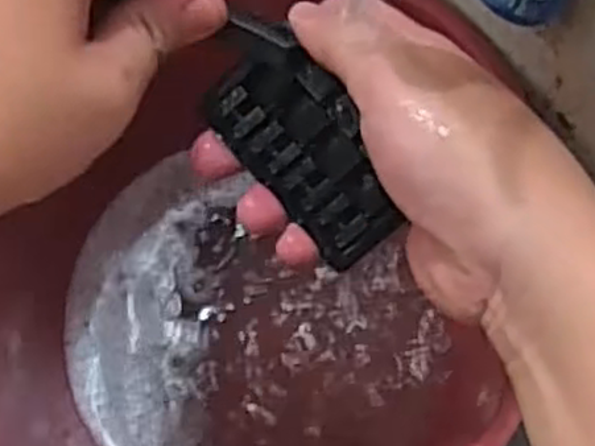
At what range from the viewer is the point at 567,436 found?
30.1 centimetres

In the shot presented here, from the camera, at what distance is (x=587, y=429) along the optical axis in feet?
0.966

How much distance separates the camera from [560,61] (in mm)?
466

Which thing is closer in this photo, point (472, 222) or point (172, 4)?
point (472, 222)

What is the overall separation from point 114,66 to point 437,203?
0.115 m

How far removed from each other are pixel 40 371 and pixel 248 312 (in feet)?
0.502

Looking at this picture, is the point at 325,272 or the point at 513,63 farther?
the point at 325,272

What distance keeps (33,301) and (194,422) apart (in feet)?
0.482

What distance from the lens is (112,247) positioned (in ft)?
2.299

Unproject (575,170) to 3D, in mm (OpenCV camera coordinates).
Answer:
(89, -17, 303)

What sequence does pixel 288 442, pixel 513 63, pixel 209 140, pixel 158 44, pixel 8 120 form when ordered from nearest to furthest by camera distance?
pixel 8 120
pixel 158 44
pixel 209 140
pixel 513 63
pixel 288 442

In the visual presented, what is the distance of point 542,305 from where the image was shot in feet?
0.979

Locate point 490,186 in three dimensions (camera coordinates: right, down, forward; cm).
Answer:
(6.1, -1.1, 30.1)

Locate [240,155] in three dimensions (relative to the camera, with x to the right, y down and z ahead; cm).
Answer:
(-2.2, -2.7, 37.4)

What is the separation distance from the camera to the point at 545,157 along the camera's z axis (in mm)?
302

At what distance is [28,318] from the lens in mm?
680

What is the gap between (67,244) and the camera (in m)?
0.698

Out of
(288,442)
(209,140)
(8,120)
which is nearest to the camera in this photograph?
(8,120)

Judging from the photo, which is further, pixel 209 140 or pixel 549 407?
pixel 209 140

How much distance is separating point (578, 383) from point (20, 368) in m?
0.471

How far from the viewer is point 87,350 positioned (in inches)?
26.68

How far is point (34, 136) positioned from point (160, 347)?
39.4 centimetres

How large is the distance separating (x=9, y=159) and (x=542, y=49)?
0.932ft
